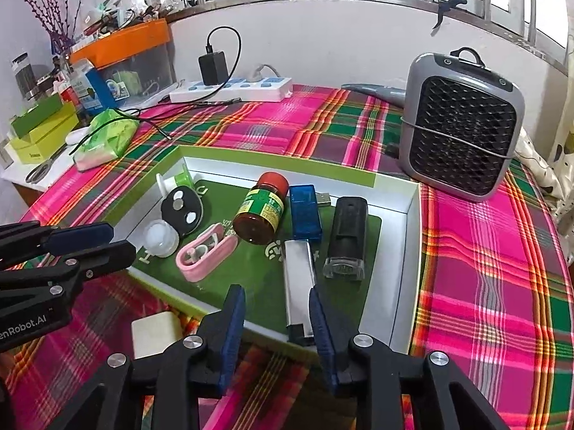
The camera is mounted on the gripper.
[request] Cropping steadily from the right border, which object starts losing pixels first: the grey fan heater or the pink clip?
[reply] the grey fan heater
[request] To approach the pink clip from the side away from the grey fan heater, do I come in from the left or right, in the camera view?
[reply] left
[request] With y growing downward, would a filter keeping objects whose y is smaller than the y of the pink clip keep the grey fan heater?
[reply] yes
